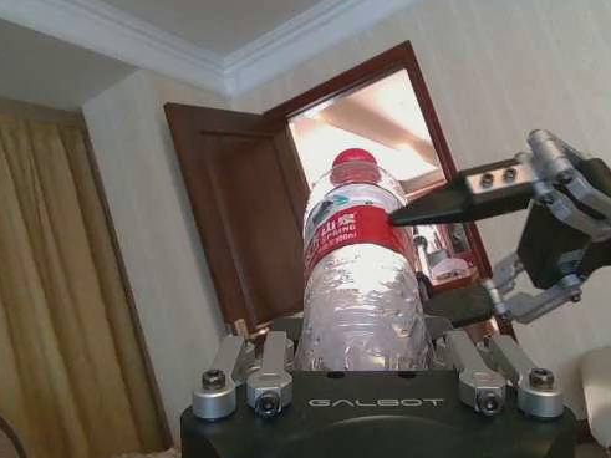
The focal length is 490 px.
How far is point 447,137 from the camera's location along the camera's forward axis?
235.2 cm

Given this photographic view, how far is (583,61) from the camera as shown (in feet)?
6.728

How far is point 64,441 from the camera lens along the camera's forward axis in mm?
2250

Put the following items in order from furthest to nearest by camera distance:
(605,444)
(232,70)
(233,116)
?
(232,70)
(233,116)
(605,444)

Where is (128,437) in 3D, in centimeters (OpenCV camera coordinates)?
(-88.5, 104.8, 254.1)

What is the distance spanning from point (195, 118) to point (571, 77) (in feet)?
5.570

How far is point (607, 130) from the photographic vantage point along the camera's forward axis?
2.024 metres

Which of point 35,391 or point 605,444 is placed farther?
point 35,391

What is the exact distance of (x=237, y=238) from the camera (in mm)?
2231

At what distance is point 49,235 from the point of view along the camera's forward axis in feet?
8.388

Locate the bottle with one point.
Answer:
(359, 273)

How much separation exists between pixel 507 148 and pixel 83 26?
6.299ft

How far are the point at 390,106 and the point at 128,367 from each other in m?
1.956

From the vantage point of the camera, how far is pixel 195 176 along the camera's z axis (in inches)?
85.20

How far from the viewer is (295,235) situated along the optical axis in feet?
8.246

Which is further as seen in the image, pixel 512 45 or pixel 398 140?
pixel 398 140

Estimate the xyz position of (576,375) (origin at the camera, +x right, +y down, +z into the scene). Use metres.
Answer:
(1.203, 0.649, 2.109)

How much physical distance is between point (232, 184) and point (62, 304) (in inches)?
41.63
